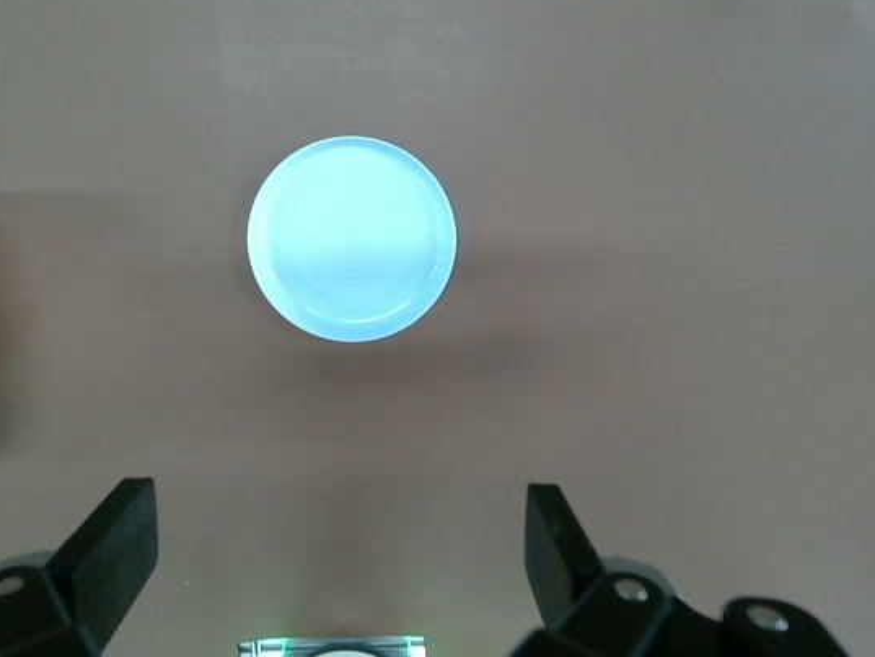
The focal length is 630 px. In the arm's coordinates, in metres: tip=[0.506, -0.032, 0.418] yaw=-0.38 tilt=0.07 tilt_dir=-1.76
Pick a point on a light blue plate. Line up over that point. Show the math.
Light blue plate: at (349, 229)
Going straight down, the gripper lands at: (366, 251)
Offset right in the picture ≈ -0.014 m
Offset up in the picture ≈ 0.020 m
Picture right, in the arm's axes = (cos(yaw), sin(yaw)) = (cos(-0.38), sin(-0.38)) = (0.929, -0.371)
Picture up, in the arm's axes = (-sin(yaw), cos(yaw)) = (0.371, 0.929)
Move = offset right · picture right + offset up · picture up = -0.014 · (0.929, -0.371) + 0.020 · (0.371, 0.929) = (-0.006, 0.024) m
New position = tip + move = (0.506, -0.032) + (-0.006, 0.024) = (0.500, -0.008) m
Distance to move = √((-0.006)² + 0.024²) = 0.025 m
Lined up before moving (within 0.02 m)? 0.025 ≥ 0.02, so no
